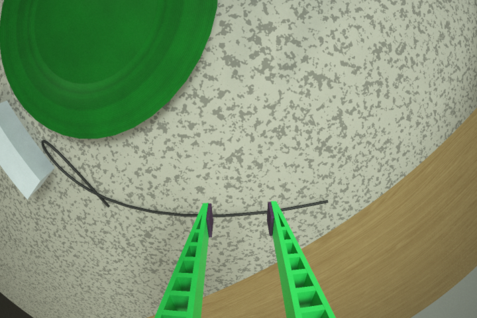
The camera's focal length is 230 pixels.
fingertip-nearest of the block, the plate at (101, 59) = the plate
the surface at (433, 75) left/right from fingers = 24.3 centimetres right
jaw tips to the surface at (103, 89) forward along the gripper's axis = 9.3 centimetres
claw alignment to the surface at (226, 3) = 1.0 centimetres left, 14.0 centimetres up
